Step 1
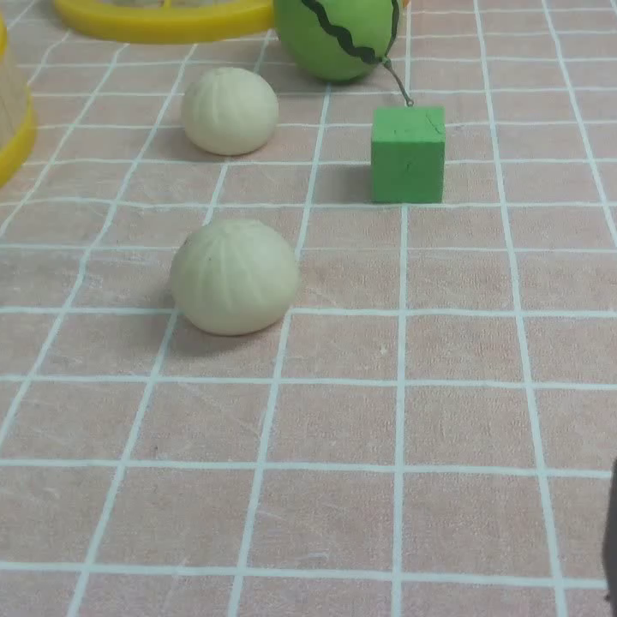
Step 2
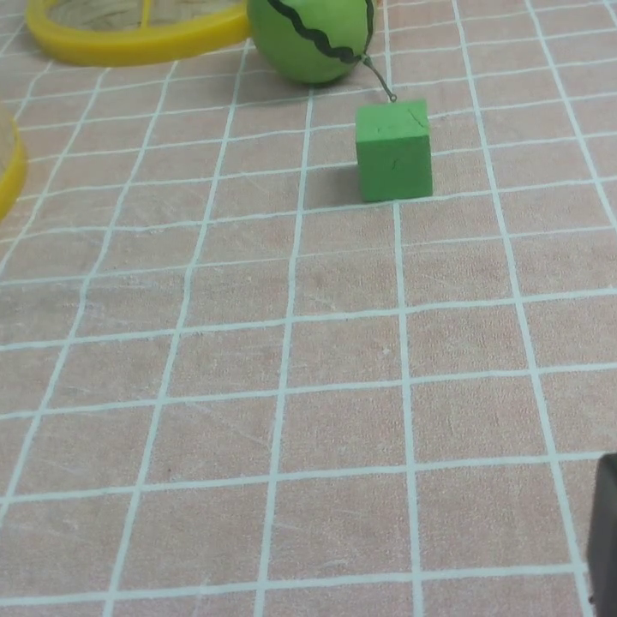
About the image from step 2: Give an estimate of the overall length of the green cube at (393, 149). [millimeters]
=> 51 mm
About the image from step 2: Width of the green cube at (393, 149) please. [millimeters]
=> 36 mm
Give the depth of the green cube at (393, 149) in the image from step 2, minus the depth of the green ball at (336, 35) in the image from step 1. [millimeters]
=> -72 mm
